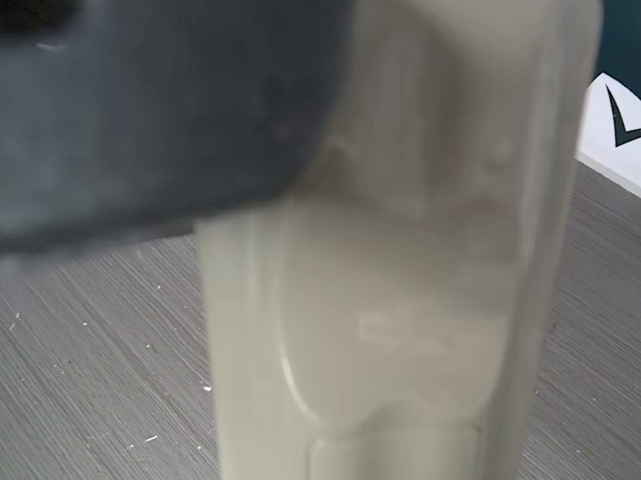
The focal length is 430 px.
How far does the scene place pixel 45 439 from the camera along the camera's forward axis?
0.376 m

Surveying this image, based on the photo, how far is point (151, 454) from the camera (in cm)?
35.8

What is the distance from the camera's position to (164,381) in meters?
0.391

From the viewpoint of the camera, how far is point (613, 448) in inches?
12.35

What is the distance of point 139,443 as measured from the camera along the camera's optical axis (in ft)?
1.195

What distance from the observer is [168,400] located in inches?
15.01

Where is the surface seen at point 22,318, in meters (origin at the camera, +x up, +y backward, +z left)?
(-0.076, -0.443, 0.287)

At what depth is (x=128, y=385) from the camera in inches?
15.49

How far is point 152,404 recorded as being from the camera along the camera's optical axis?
38.1 centimetres

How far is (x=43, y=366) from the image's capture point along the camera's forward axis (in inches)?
16.28
